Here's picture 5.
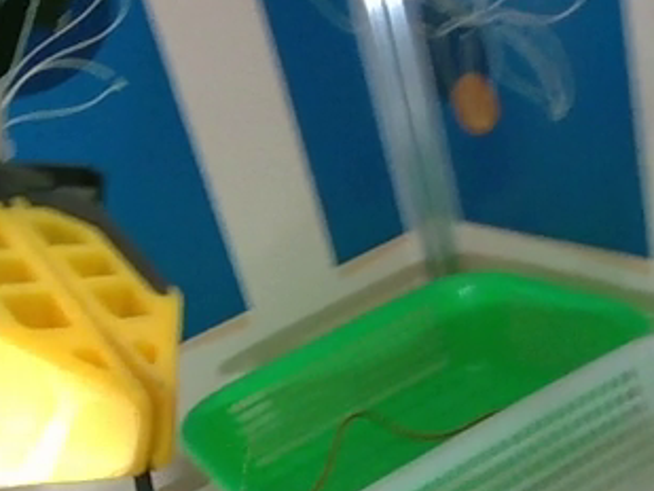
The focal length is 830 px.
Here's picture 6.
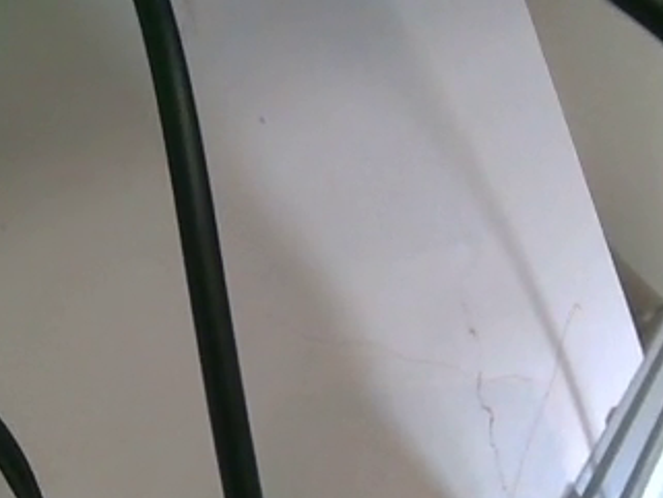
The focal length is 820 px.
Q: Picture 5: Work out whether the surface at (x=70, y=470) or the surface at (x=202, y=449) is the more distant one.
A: the surface at (x=202, y=449)
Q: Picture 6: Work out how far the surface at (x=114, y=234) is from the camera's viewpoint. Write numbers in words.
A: twenty-three centimetres
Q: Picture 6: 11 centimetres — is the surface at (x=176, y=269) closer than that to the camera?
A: no
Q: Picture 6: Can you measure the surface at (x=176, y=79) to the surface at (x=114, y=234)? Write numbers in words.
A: seventeen centimetres
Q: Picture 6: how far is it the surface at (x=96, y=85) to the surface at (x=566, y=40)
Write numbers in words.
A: forty-one centimetres
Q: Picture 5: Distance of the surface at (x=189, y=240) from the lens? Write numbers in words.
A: eighty-three centimetres
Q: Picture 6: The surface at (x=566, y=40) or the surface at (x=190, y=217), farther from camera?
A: the surface at (x=566, y=40)
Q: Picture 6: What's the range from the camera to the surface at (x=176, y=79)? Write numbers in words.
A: seven centimetres
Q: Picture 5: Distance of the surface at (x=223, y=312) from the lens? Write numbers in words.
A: eighty-six centimetres
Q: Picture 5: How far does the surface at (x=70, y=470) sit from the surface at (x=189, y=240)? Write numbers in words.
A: seventy centimetres
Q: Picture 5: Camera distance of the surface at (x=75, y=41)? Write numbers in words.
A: seventy-four centimetres
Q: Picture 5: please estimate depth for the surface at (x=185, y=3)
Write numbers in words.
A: seventy-nine centimetres
